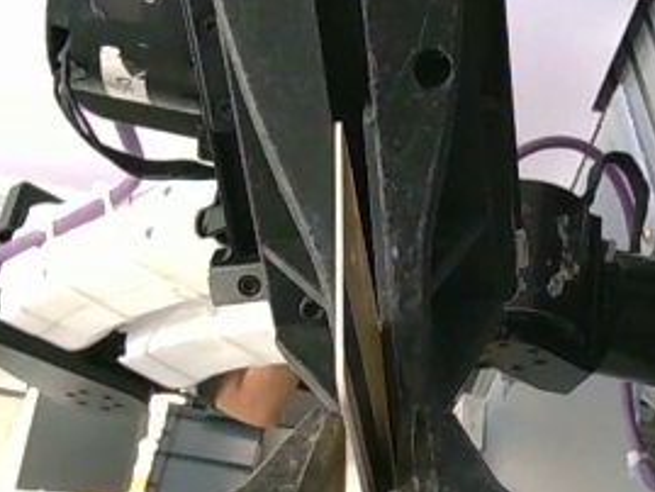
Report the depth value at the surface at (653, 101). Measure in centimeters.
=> 62.5
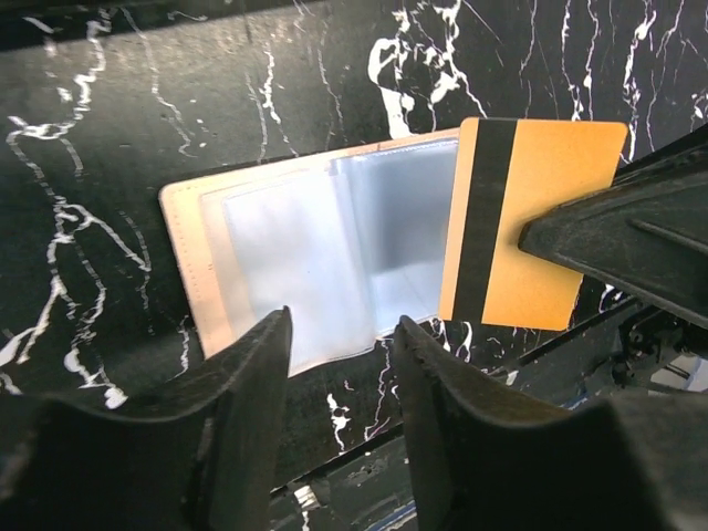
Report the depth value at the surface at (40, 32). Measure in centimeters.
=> 14.2
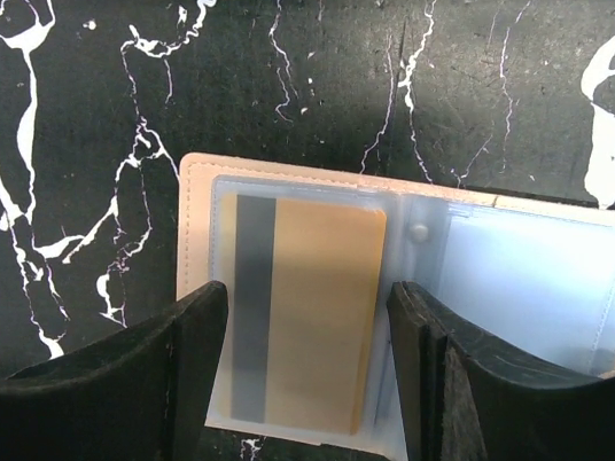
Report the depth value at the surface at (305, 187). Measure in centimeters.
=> 14.6
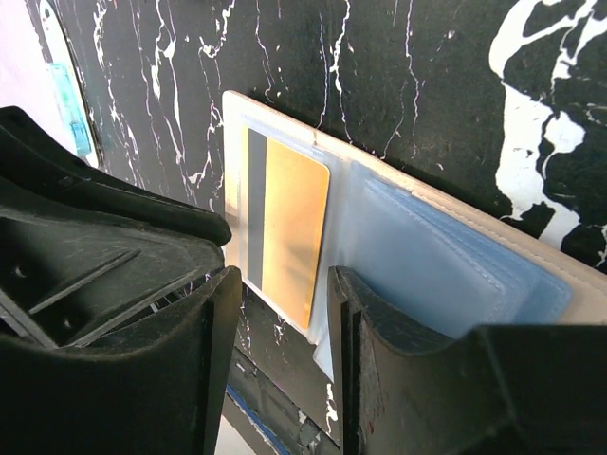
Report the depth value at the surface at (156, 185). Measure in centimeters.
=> 29.7
